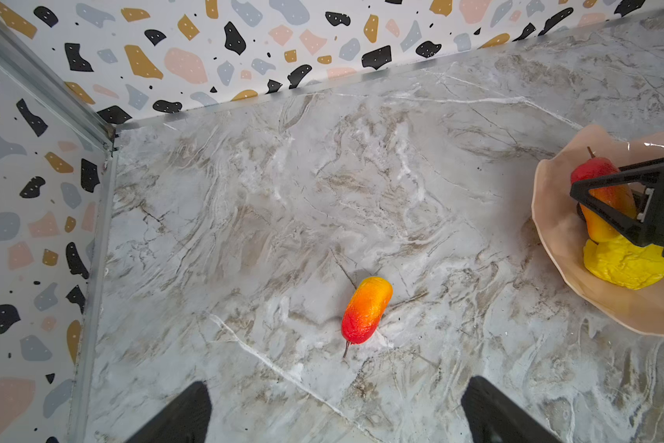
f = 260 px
For alignment with the lumpy yellow fruit at (625,264), the direction of travel is right.
Along the tool axis, the lumpy yellow fruit at (625,264) sits beyond the tool tip by 18cm.
